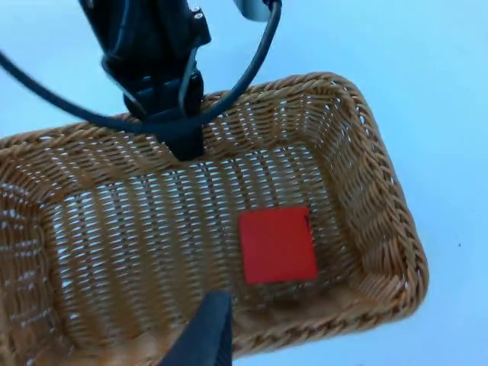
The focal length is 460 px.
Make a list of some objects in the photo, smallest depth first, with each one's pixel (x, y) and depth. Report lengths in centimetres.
- red square block: [277, 244]; 41.9 cm
- brown wicker basket: [110, 242]; 46.9 cm

